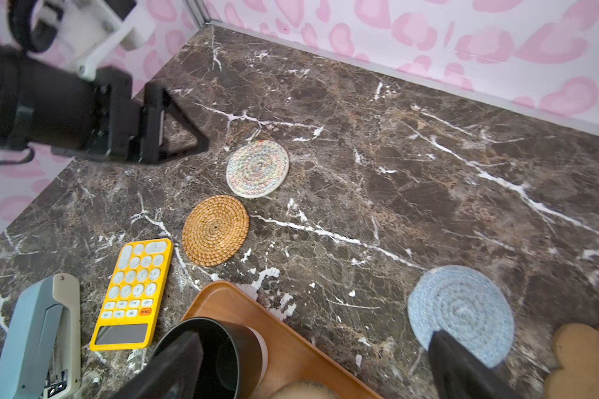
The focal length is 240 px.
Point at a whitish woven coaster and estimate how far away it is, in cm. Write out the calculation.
Location: (258, 165)
Edge pixels: (229, 185), (287, 153)
Apparent size = sqrt((287 - 229)**2 + (185 - 153)**2) = 66 px
Actual size ~ 10.7 cm
Distance from the camera = focal length * actual size / apparent size = 240 * 10.7 / 66 = 38.9 cm
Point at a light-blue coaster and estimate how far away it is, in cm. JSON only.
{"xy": [456, 301], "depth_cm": 27.3}
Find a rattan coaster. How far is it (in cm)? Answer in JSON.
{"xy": [218, 222], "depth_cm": 36.4}
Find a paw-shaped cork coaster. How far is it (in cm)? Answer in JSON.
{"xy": [582, 396], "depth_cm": 22.6}
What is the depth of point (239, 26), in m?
0.58
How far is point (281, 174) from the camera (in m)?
0.37
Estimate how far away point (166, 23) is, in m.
0.57
